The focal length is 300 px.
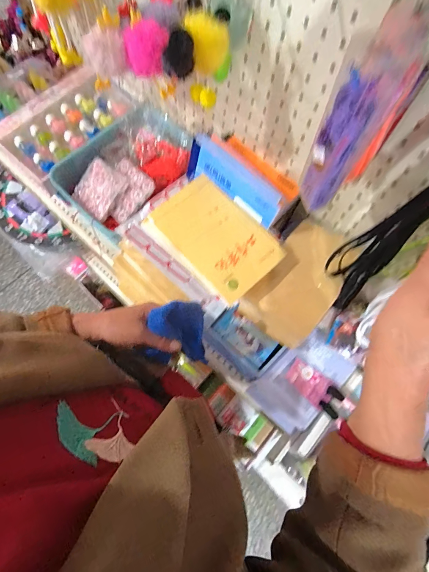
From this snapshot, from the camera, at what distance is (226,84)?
0.50 metres

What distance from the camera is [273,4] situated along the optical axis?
0.38 metres

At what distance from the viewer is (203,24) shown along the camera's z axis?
1.130ft

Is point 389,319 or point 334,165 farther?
point 334,165

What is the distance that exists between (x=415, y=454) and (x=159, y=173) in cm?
55.8

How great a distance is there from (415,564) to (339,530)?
52 mm

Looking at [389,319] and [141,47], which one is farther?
[141,47]

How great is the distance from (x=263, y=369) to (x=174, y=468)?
32.3 cm

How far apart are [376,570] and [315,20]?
520 millimetres

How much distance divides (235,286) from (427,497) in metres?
0.30

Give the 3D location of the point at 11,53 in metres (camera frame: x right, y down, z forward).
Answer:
(-0.478, -0.542, 0.722)

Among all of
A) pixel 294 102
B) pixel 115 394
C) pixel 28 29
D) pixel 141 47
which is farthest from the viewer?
pixel 28 29

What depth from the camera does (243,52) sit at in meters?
0.44

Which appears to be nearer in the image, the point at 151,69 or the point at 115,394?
the point at 115,394

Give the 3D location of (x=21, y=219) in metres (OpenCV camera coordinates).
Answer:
(-0.543, -0.183, 0.836)

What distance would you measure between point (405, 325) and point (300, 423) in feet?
1.04

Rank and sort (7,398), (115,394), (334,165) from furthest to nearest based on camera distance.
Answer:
(334,165) → (115,394) → (7,398)

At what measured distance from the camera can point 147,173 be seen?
58.2 centimetres

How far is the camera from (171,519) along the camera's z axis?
0.534 ft

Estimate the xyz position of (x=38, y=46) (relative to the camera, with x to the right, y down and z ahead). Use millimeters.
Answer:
(-419, -564, 734)

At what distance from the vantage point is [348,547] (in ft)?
0.73

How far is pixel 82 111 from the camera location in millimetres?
669

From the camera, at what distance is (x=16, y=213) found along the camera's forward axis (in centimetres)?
83.6
